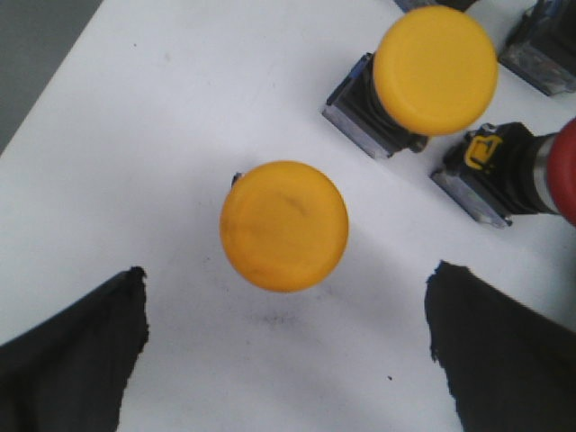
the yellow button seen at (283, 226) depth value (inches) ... 5.1
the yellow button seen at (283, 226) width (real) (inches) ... 1.5
